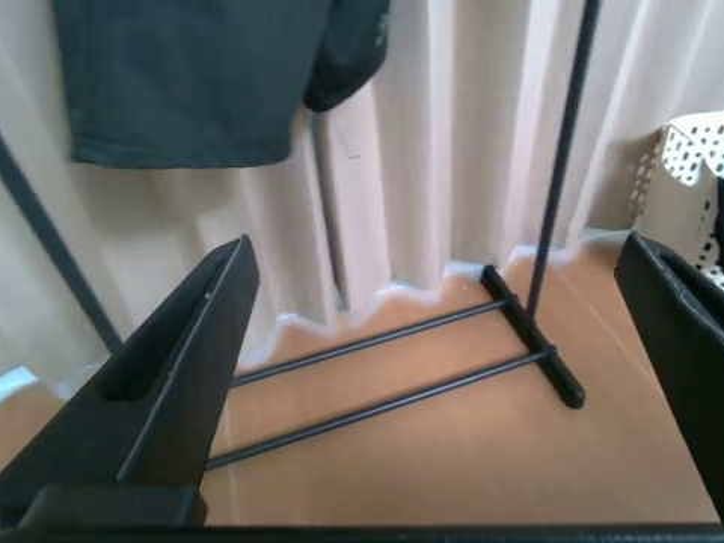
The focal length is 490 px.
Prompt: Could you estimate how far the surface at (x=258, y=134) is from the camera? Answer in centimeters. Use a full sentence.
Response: The depth of the surface at (x=258, y=134) is 46.7 centimeters.

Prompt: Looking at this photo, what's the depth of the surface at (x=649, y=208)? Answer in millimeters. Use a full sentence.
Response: The surface at (x=649, y=208) is at a depth of 1118 millimeters.

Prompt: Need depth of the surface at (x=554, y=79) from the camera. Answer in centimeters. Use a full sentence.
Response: The range from the camera to the surface at (x=554, y=79) is 98.0 centimeters.

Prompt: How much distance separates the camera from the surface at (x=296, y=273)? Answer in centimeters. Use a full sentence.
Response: In camera coordinates, the surface at (x=296, y=273) has a depth of 106.0 centimeters.

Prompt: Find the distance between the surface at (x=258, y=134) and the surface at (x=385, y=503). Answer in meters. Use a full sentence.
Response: The Euclidean distance from the surface at (x=258, y=134) to the surface at (x=385, y=503) measures 0.662 meters.

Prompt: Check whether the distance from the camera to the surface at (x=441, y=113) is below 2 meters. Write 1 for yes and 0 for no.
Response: 1

